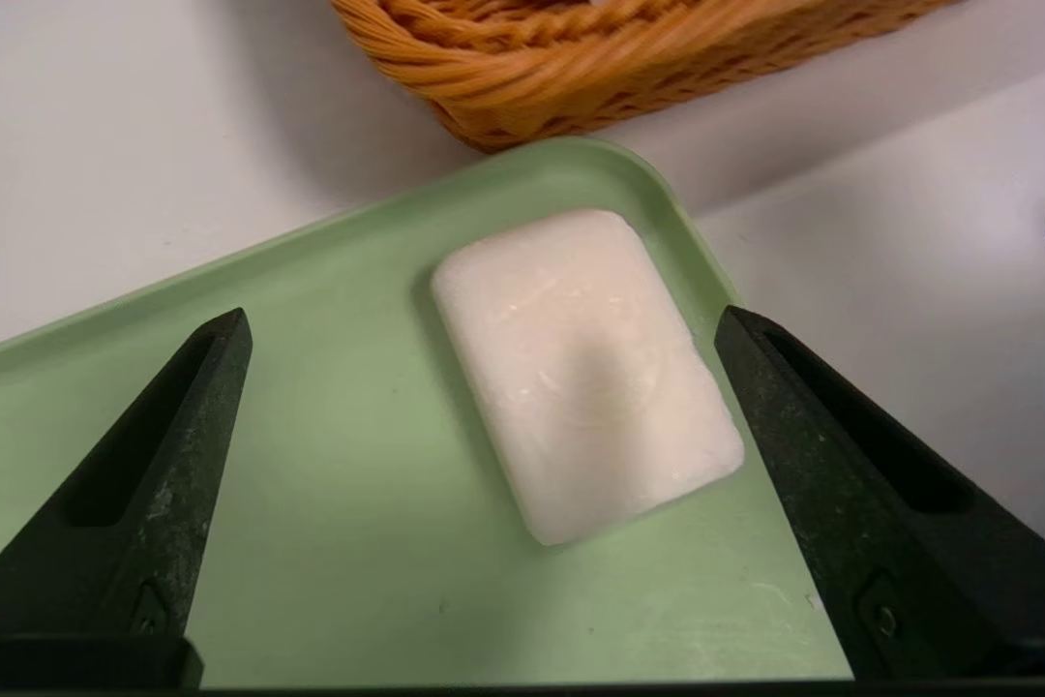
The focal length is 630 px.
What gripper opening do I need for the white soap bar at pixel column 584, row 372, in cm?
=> 6.2 cm.
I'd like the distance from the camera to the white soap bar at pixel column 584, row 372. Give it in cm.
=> 16.6 cm.
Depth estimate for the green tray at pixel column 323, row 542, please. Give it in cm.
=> 18.1 cm.
